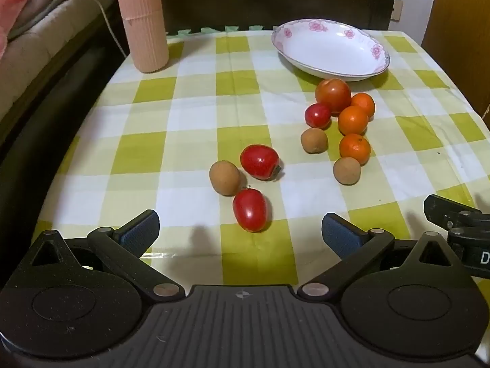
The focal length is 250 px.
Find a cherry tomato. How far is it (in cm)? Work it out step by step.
Location: (249, 206)
Edges: (249, 188), (249, 231)
Size in the image = 231 − 188 = 43 px
Real size ≈ 3.4 cm
Distance from the camera = focal length × real size / size in the image = 250 × 3.4 / 43 = 19.8 cm
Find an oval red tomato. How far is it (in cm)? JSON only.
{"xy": [317, 114], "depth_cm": 26.4}
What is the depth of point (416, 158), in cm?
24.3
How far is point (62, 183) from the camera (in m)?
0.222
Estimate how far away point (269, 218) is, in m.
0.209
